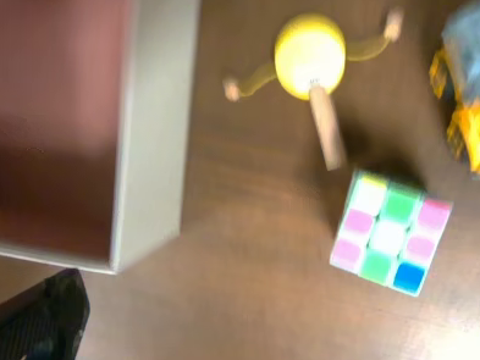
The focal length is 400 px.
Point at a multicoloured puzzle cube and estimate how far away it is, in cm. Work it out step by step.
Position in the image: (393, 223)
Edges: (372, 280), (405, 185)
Span in pixels = √((405 − 372)² + (280 − 185)²) = 101 px
Physical span ≈ 6.1 cm
Distance from the camera = focal length × physical span ÷ span in pixels = 400 × 6.1 ÷ 101 = 24.2 cm
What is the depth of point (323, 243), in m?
0.300
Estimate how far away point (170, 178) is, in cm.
29.2
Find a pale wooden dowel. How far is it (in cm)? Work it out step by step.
Position in the image: (323, 108)
Edges: (317, 86), (337, 168)
Span in pixels = √((337 − 317)² + (168 − 86)²) = 84 px
Physical span ≈ 6.0 cm
Distance from the camera = focal length × physical span ÷ span in pixels = 400 × 6.0 ÷ 84 = 28.6 cm
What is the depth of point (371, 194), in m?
0.239
